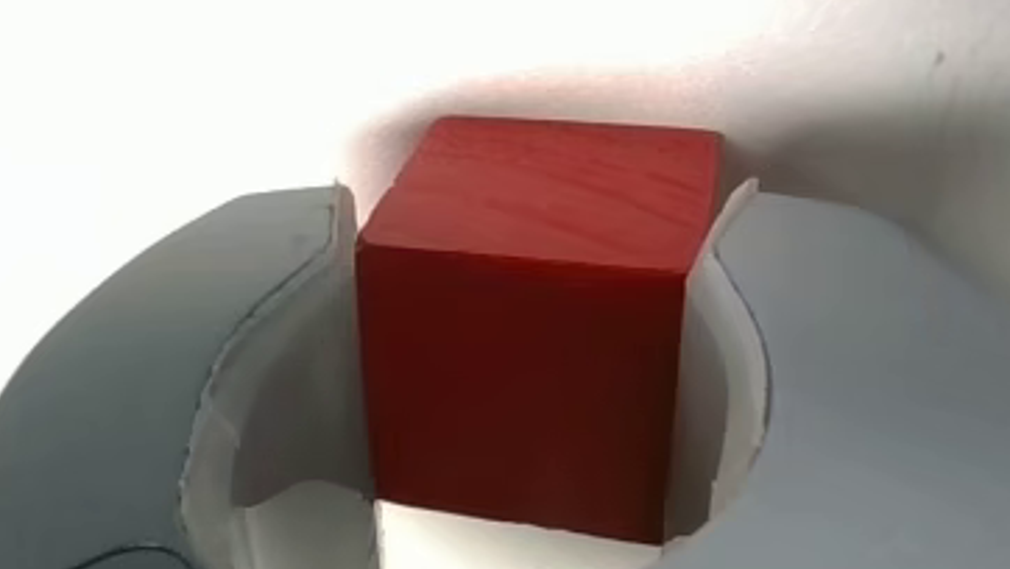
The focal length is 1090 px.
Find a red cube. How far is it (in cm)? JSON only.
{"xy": [525, 255], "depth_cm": 11.4}
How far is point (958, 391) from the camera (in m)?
0.076
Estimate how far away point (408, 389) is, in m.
0.125
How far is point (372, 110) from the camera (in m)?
0.159
